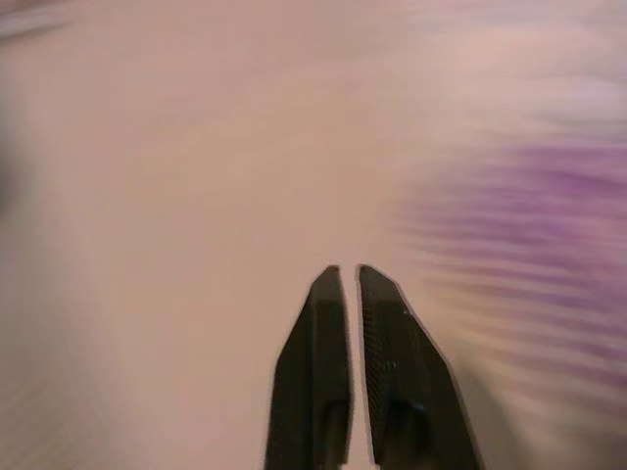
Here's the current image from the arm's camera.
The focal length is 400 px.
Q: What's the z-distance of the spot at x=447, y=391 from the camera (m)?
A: 0.066 m.
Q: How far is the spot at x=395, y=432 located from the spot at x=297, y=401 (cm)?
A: Somewhere around 1.8 cm.
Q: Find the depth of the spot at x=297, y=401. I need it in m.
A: 0.064 m.
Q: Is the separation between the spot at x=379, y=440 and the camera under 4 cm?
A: No.
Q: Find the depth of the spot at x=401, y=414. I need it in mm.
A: 65 mm.
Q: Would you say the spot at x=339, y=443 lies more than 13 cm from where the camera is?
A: No.
